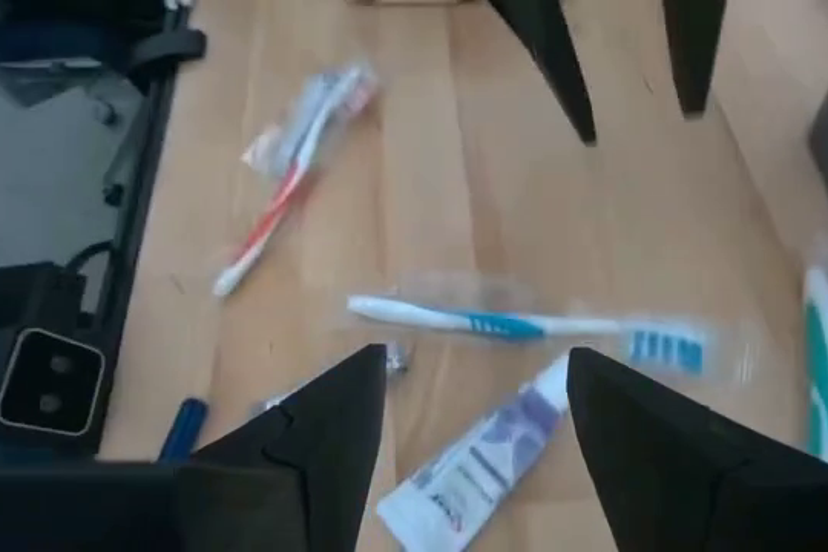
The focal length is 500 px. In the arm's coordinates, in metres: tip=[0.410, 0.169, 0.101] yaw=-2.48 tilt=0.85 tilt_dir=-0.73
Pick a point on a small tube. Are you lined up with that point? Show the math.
Small tube: at (468, 469)
Going straight down, the gripper lands at: (517, 436)
Gap right in the image ≈ -0.020 m
Gap up in the image ≈ -0.011 m
Image right, in the arm's axes = (cos(yaw), sin(yaw)) = (cos(-2.48), sin(-2.48)) = (-0.789, -0.614)
Image up, in the arm's axes = (-sin(yaw), cos(yaw)) = (0.614, -0.789)
Move = gap right × image right + gap up × image up = -0.020 × (-0.789, -0.614) + (-0.011) × (0.614, -0.789) = (0.009, 0.021) m
Goal = tip + move = (0.410, 0.169) + (0.009, 0.021) = (0.419, 0.190) m
Distance to move = √(0.009² + 0.021²) = 0.023 m
Lined up (within 0.02 m)? 0.023 ≥ 0.02, so no
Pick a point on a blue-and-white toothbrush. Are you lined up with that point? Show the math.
Blue-and-white toothbrush: at (529, 325)
Going straight down, the gripper lands at: (517, 436)
Gap right in the image ≈ 0.008 m
Gap up in the image ≈ 0.048 m
Image right, in the arm's axes = (cos(yaw), sin(yaw)) = (cos(-2.48), sin(-2.48)) = (-0.789, -0.614)
Image up, in the arm's axes = (-sin(yaw), cos(yaw)) = (0.614, -0.789)
Move = gap right × image right + gap up × image up = 0.008 × (-0.789, -0.614) + 0.048 × (0.614, -0.789) = (0.023, -0.043) m
Goal = tip + move = (0.410, 0.169) + (0.023, -0.043) = (0.433, 0.126) m
Distance to move = √(0.023² + (-0.043)²) = 0.049 m
Lined up (within 0.02 m)? 0.049 ≥ 0.02, so no
